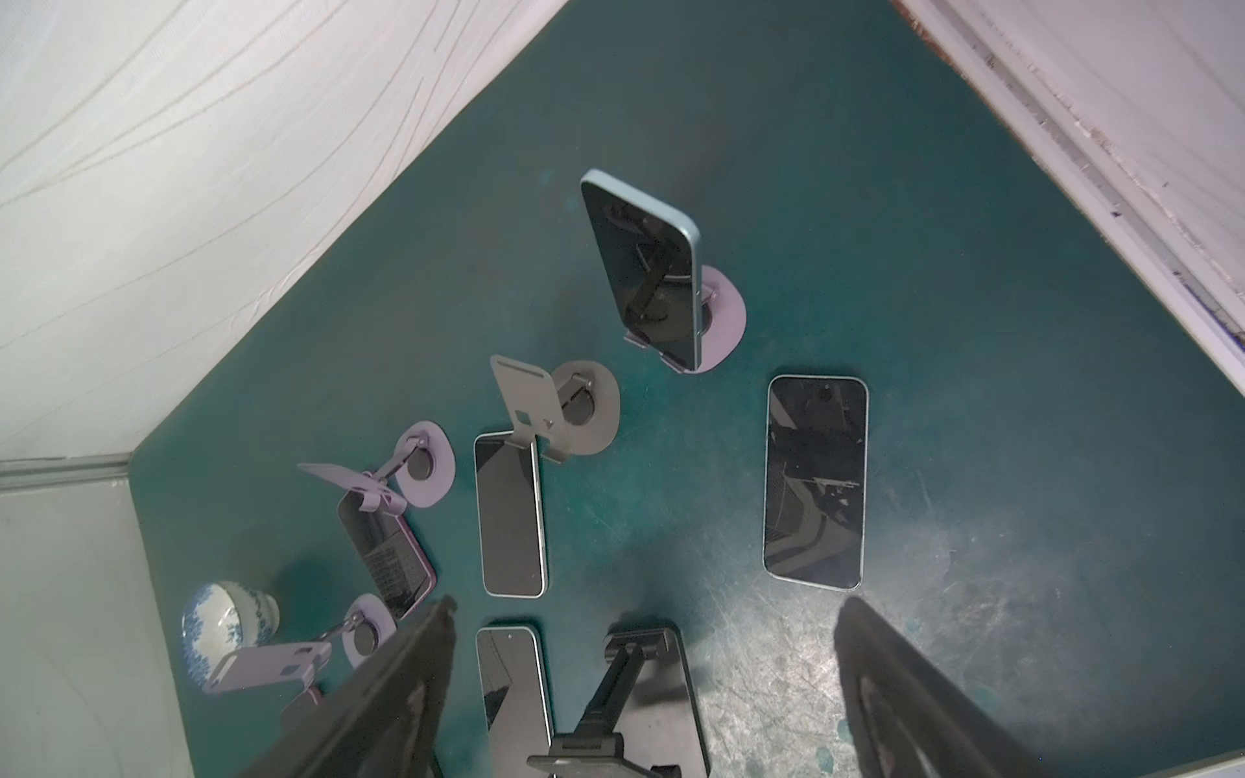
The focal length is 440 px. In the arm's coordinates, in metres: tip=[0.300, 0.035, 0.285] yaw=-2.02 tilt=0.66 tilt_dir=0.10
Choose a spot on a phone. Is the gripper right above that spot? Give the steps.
Phone: at (819, 406)
Going straight down, the gripper lands at: (770, 478)
Gap right in the image ≈ 0.037 m
Gap up in the image ≈ 0.053 m
Image right, in the arm's axes = (cos(yaw), sin(yaw)) = (cos(-2.02), sin(-2.02)) = (-0.434, -0.901)
Image up, in the arm's axes = (-sin(yaw), cos(yaw)) = (0.901, -0.434)
Move = gap right × image right + gap up × image up = 0.037 × (-0.434, -0.901) + 0.053 × (0.901, -0.434) = (0.032, -0.056) m
Goal = tip + move = (0.300, 0.035) + (0.032, -0.056) = (0.332, -0.021) m
Distance to move = √(0.032² + (-0.056)²) = 0.064 m
Lined up (within 0.02 m)? 0.064 ≥ 0.02, so no
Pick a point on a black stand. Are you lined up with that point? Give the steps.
Black stand: at (642, 711)
Going straight down, the gripper lands at: (770, 478)
Gap right in the image ≈ -0.106 m
Gap up in the image ≈ -0.185 m
Image right, in the arm's axes = (cos(yaw), sin(yaw)) = (cos(-2.02), sin(-2.02)) = (-0.434, -0.901)
Image up, in the arm's axes = (-sin(yaw), cos(yaw)) = (0.901, -0.434)
Move = gap right × image right + gap up × image up = -0.106 × (-0.434, -0.901) + (-0.185) × (0.901, -0.434) = (-0.121, 0.176) m
Goal = tip + move = (0.300, 0.035) + (-0.121, 0.176) = (0.179, 0.211) m
Distance to move = √((-0.121)² + 0.176²) = 0.214 m
Lined up (within 0.02 m)? 0.214 ≥ 0.02, so no
